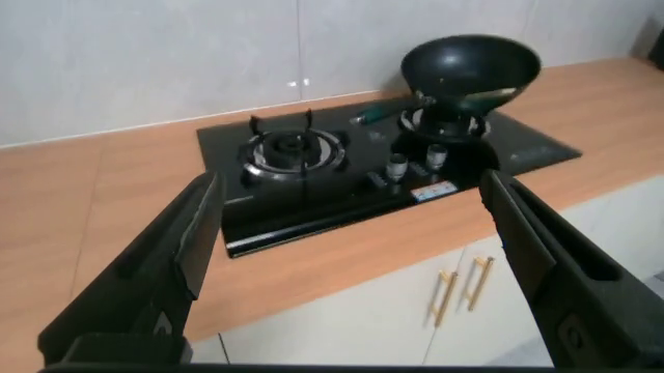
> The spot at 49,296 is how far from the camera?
The depth is 17.6 in.
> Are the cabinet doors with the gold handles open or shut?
Shut
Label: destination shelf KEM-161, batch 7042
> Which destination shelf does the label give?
KEM-161
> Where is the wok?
The wok is on the right burner of the stove.
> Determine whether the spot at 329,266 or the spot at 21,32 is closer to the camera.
The spot at 329,266, it seems.
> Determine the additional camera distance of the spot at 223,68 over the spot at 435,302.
About 5.5 in.
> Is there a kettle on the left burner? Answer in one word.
No
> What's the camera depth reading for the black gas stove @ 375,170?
About 25.8 in from the camera.
